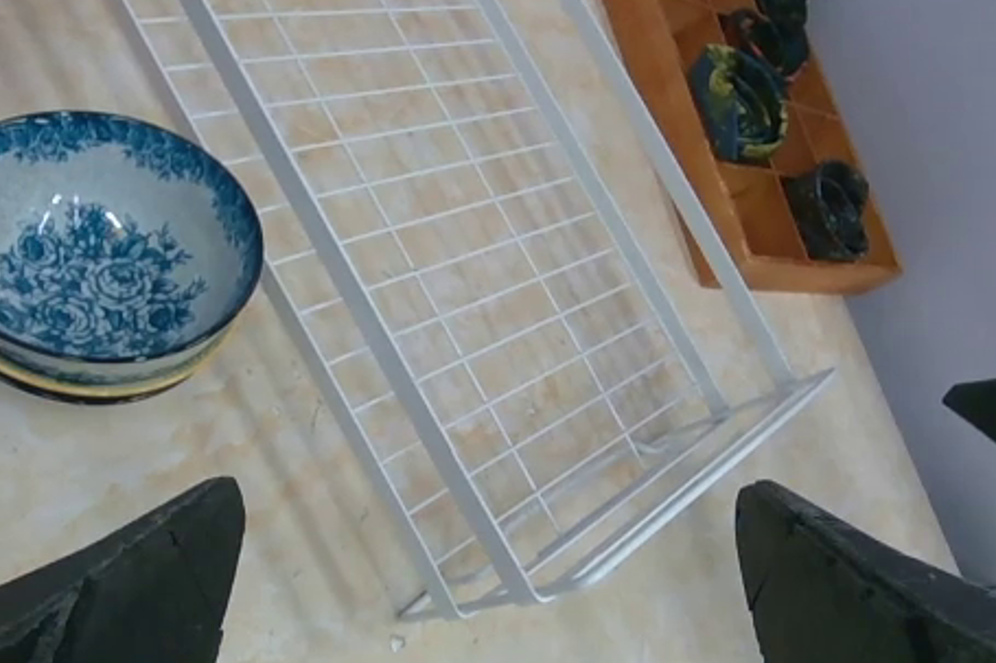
The side of the gripper that the dish rack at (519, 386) is on is the right.
The approach depth from the fingertips to the blue-flowered bowl at (90, 243) is about 19.3 cm.
Laterally, the blue-flowered bowl at (90, 243) lies away from the gripper tips by 16.7 cm left.
